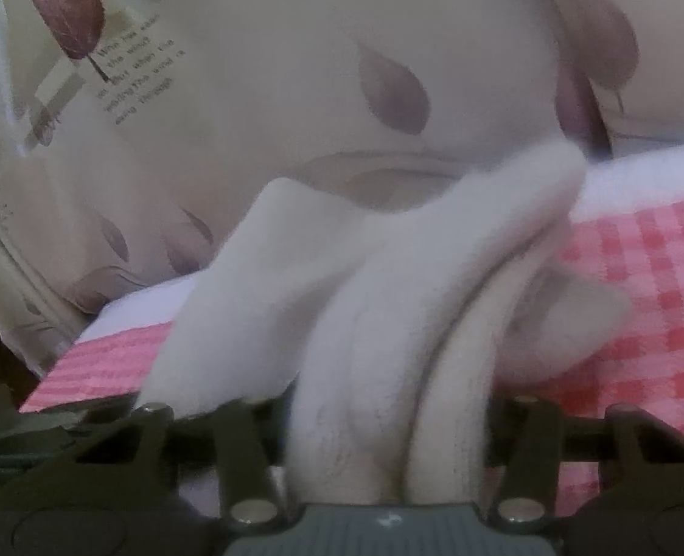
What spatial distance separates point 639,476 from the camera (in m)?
0.060

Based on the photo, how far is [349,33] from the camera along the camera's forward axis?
328mm

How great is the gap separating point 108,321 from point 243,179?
1.233ft

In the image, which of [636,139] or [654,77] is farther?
[636,139]

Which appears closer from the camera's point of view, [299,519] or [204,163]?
[299,519]

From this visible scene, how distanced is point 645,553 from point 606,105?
1.020 ft

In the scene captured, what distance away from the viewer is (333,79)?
36.1 cm

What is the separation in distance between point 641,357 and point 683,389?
2.7cm

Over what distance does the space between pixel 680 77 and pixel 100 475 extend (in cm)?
35.5

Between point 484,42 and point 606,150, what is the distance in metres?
0.125

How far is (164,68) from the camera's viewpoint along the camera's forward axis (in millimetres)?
393

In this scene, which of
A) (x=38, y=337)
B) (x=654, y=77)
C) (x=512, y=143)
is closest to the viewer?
(x=654, y=77)

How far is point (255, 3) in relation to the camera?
1.097 ft

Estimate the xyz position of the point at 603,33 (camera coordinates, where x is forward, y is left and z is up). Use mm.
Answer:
(222, -161, 156)

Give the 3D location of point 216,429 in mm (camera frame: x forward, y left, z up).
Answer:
(84, 25, -29)

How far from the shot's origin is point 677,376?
148 mm

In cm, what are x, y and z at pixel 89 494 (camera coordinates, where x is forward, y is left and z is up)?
(5.8, 4.1, -3.4)

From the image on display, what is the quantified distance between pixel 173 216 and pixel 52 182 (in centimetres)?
25.3

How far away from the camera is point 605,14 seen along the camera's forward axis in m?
0.212

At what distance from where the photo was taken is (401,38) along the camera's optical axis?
0.317 meters

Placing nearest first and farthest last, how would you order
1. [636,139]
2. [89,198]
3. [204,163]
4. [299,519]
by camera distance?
[299,519]
[636,139]
[204,163]
[89,198]

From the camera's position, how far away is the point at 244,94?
0.398m

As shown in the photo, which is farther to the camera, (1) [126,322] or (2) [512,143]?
(1) [126,322]
